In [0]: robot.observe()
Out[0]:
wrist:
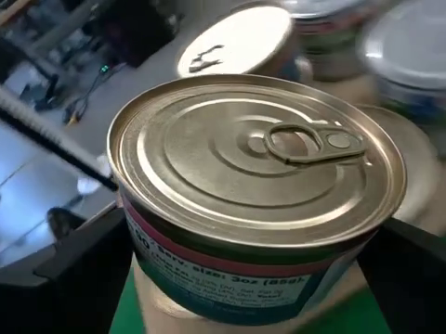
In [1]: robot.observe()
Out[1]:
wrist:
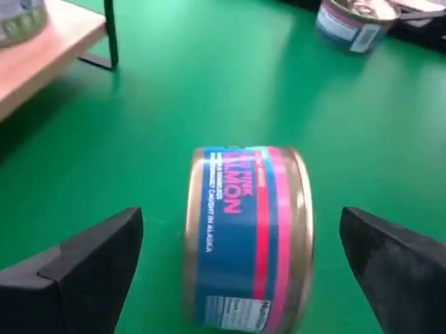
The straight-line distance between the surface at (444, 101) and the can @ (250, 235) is 33 centimetres.
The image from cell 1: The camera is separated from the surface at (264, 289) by 10 centimetres.
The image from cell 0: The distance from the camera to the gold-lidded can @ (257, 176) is 8 centimetres.
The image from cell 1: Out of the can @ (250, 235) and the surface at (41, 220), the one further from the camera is the surface at (41, 220).
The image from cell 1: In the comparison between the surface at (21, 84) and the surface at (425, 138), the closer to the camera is the surface at (21, 84).
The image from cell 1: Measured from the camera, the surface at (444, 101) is 32 centimetres away.
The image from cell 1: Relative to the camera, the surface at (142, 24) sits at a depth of 32 centimetres.
